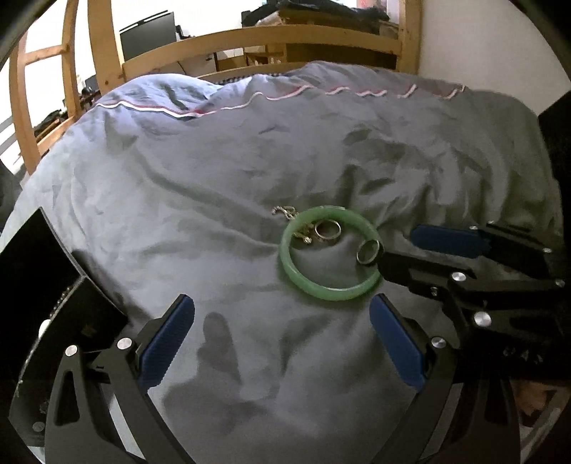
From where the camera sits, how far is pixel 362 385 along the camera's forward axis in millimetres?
92

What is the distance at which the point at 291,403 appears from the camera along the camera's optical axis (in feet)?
0.292

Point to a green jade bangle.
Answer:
(330, 252)

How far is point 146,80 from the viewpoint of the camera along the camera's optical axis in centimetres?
30.0

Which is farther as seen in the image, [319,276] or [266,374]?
[319,276]

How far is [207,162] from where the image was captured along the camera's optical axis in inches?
8.12

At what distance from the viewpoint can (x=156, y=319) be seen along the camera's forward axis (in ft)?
0.269

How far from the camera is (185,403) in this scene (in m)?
0.086

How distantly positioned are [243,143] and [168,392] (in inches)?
9.21

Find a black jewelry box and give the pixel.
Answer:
(54, 293)

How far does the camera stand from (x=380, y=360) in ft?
0.329

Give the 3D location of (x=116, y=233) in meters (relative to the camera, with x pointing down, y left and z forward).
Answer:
(-0.004, 0.153, 0.158)

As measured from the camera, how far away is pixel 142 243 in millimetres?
156

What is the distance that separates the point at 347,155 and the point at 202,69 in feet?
5.835

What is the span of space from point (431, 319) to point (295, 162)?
17.3 cm

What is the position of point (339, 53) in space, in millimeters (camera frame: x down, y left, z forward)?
(-690, -209, 586)

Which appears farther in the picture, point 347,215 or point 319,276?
point 347,215

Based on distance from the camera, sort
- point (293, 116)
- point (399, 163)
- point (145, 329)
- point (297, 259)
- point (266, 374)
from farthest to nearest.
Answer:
point (293, 116)
point (399, 163)
point (297, 259)
point (266, 374)
point (145, 329)

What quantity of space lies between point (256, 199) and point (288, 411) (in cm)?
15.2
